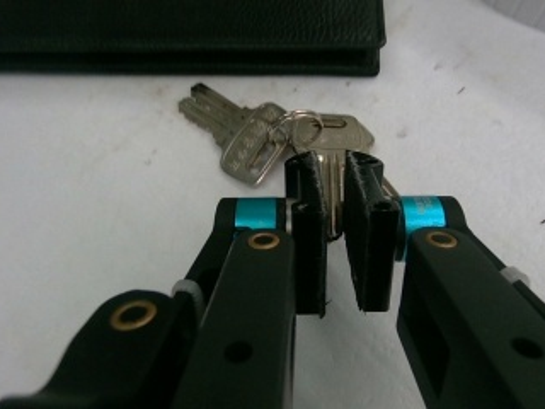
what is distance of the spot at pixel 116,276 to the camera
0.124 metres.
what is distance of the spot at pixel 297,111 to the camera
0.139 metres.
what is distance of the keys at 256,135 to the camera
0.134 metres.
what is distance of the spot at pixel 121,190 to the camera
0.138 metres.
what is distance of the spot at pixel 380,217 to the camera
0.079 metres.
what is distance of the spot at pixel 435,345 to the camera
0.065 metres.
